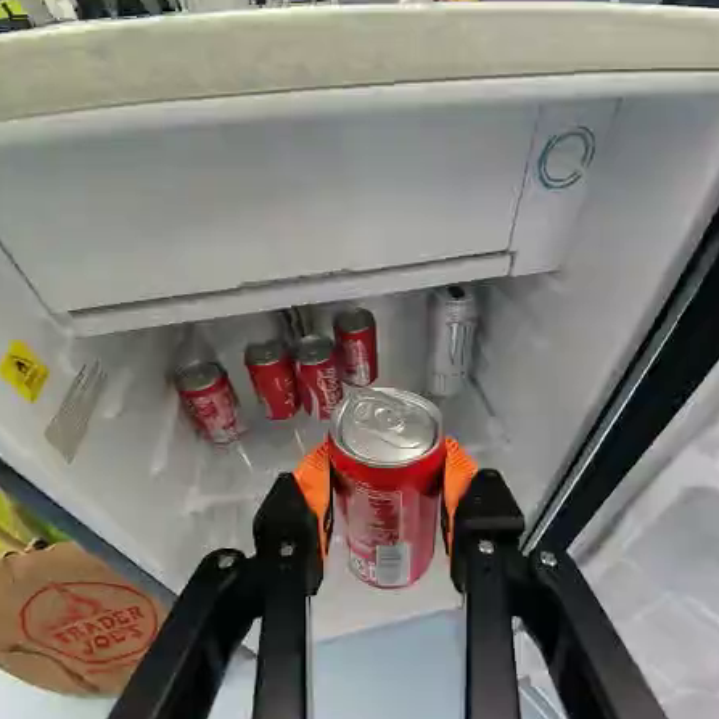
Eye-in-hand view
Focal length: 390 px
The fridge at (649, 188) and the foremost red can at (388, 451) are 22.1 cm apart.
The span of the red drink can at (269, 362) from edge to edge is 4.9 cm.
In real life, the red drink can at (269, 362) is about 10.0 cm long.
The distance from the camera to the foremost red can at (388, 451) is 16.9 cm.
